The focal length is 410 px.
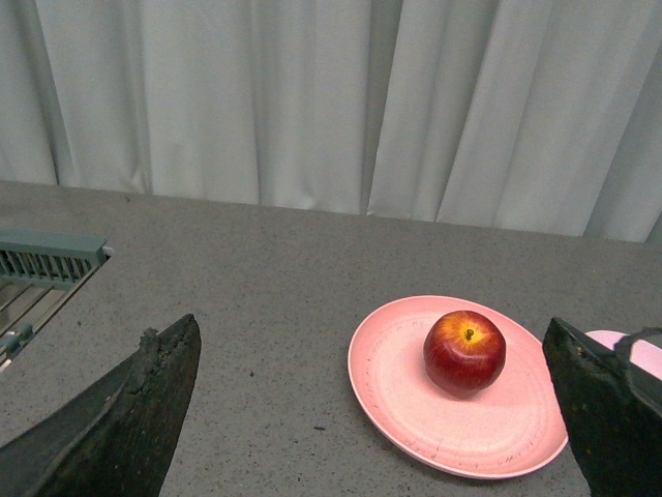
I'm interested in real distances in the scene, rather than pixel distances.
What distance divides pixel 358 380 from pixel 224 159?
47.8cm

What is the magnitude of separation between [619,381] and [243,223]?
66.7 centimetres

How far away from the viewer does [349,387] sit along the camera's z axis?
432 millimetres

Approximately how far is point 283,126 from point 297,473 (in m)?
0.52

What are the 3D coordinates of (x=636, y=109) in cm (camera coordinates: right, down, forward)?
(47.2, -22.4, 63.0)

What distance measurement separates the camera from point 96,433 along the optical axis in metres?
0.06

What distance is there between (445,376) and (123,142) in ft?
2.21

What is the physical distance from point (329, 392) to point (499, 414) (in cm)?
17.1

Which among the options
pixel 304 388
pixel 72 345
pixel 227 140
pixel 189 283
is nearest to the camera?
pixel 304 388

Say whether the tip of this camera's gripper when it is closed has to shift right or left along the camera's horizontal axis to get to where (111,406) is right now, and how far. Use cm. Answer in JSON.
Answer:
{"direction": "left", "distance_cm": 4.7}

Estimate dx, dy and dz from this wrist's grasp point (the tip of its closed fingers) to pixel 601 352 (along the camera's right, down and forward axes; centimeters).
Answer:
(4.5, 0.1, -1.9)

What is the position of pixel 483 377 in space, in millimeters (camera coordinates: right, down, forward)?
(143, 114, 385)

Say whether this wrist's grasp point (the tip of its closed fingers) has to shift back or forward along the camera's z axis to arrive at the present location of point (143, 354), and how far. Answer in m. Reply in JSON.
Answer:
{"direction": "back", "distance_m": 0.021}

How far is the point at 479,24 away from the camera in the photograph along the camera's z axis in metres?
0.58

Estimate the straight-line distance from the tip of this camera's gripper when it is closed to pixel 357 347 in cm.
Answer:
35.8

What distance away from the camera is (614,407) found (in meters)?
0.08

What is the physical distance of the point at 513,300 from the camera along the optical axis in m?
0.57

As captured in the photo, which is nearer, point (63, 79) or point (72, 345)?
point (72, 345)

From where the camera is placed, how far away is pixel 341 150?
2.269 ft

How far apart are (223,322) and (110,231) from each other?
0.30m

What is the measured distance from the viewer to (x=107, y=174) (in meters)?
0.77

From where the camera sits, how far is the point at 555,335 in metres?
0.09

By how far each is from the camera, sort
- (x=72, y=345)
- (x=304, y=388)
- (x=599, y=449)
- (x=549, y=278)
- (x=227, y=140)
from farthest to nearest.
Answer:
1. (x=227, y=140)
2. (x=549, y=278)
3. (x=72, y=345)
4. (x=304, y=388)
5. (x=599, y=449)

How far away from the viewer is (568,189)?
689mm

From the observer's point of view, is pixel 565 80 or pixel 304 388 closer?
pixel 304 388

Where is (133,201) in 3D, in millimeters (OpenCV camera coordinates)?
(-360, -98, 754)
